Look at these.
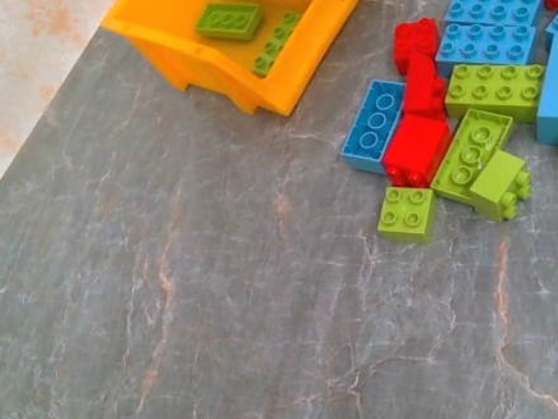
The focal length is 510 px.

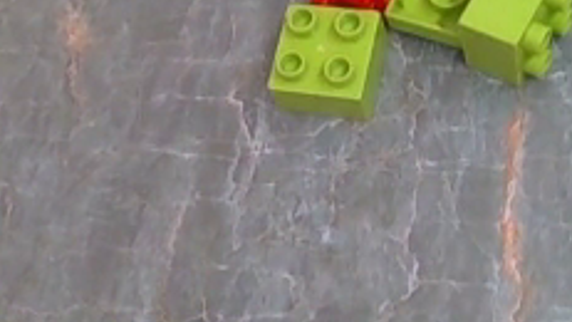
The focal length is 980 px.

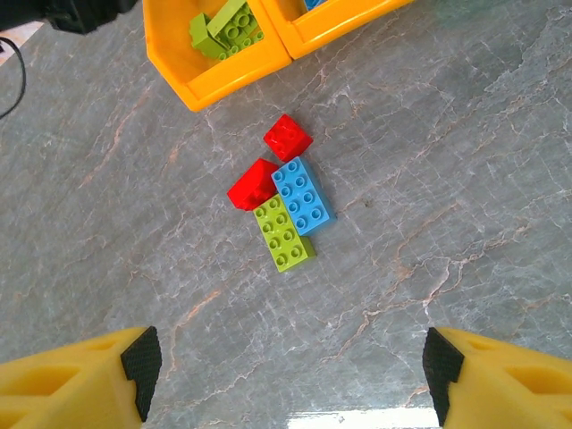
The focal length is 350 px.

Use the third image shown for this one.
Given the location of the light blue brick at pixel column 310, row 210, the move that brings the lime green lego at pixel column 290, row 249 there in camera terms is 1.7 cm right, 3.4 cm up and 0.1 cm back.
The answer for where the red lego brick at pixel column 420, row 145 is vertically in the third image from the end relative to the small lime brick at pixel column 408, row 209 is up.
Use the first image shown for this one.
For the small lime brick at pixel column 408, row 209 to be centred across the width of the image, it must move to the left.
